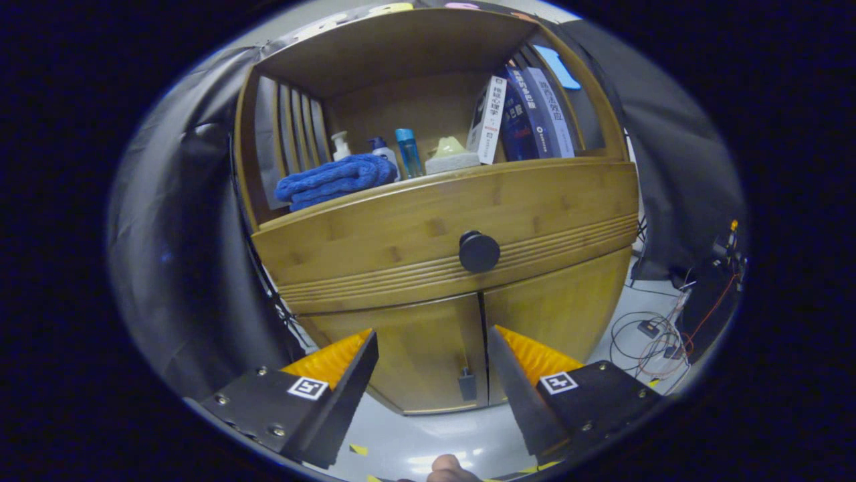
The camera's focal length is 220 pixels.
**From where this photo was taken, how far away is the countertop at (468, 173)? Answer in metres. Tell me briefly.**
0.207 m from the camera.

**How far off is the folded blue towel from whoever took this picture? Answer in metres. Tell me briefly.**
About 0.259 m from the camera.

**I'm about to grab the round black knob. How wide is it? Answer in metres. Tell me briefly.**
roughly 0.040 m

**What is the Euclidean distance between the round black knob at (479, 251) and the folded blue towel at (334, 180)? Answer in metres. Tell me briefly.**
Around 0.213 m.

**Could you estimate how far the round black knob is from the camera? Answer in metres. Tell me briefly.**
I'd estimate 0.201 m.

